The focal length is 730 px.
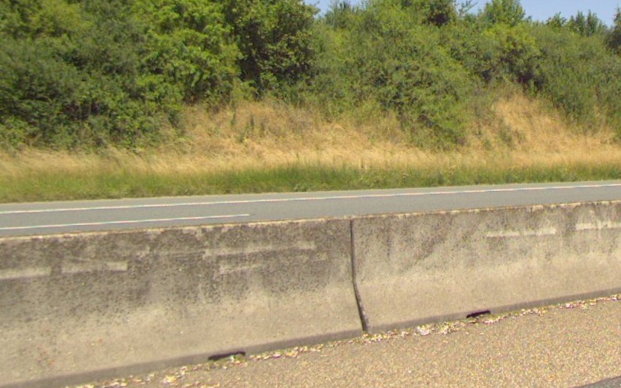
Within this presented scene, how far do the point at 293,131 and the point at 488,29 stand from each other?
52.6 ft

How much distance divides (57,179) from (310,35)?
14092 mm

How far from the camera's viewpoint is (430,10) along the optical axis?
4354cm

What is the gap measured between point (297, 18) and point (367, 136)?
624cm

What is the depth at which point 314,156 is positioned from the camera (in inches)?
968

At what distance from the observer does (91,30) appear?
25.8 meters

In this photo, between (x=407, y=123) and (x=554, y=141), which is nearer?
(x=407, y=123)

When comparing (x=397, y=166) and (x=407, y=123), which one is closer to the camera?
(x=397, y=166)

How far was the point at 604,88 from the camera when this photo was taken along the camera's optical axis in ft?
128

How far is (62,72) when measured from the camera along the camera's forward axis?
2454 centimetres

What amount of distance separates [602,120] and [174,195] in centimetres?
2631

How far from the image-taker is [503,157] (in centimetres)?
2829

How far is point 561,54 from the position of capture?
3950 centimetres

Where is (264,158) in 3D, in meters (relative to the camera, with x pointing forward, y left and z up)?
(26.57, 1.58, 1.24)

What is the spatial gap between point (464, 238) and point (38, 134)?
21007mm

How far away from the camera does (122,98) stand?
2577cm

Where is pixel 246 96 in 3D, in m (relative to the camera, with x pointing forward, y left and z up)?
(30.26, 2.53, 3.83)

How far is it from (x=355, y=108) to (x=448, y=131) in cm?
419

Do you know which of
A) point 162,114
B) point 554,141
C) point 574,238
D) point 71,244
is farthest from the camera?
point 554,141

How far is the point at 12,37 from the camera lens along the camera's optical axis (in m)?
24.4

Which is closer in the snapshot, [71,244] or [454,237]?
[454,237]

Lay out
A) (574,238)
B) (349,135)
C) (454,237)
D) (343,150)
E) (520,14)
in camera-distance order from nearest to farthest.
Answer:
1. (454,237)
2. (574,238)
3. (343,150)
4. (349,135)
5. (520,14)

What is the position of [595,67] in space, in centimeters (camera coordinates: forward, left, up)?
(4001, -1636, 693)
